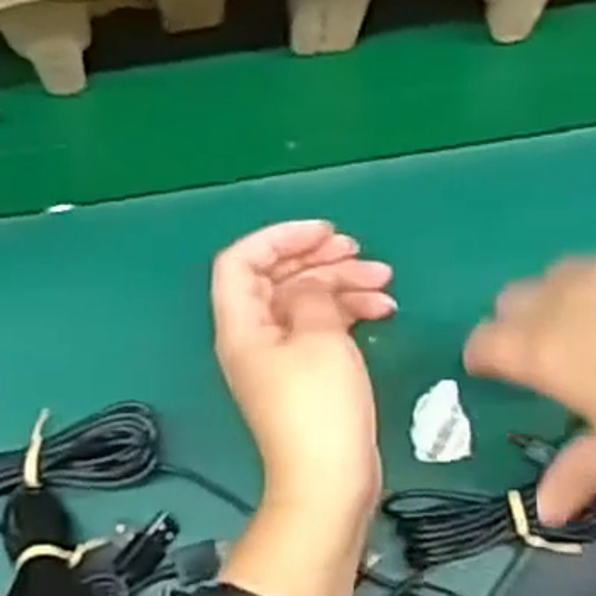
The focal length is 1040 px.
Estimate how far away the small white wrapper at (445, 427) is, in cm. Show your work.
Endpoints: (443, 379), (442, 463)
Physical span ≈ 3.7 cm
Span in pixels = √((443 - 442)² + (463 - 379)²) = 84 px
Depth = focal length × physical span / span in pixels = 1040 × 3.7 / 84 = 45.8 cm
